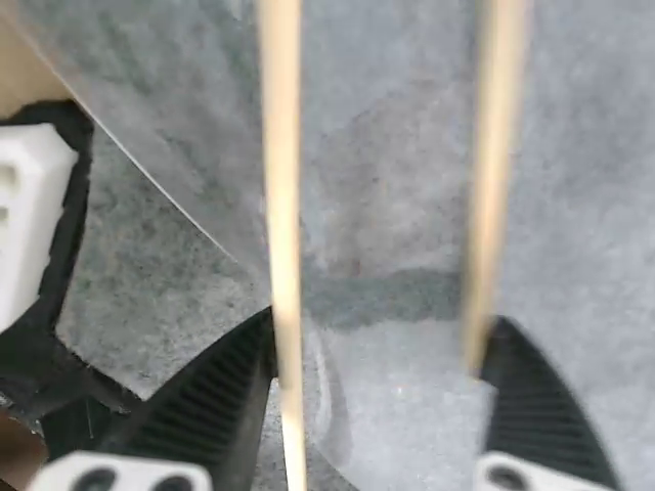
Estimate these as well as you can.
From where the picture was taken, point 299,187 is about 11.4 centimeters away.
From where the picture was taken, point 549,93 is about 10.4 centimeters away.
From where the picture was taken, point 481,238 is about 11.7 centimeters away.
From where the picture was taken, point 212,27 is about 9.7 centimeters away.
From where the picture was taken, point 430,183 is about 11.4 centimeters away.
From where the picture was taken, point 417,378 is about 14.4 centimeters away.
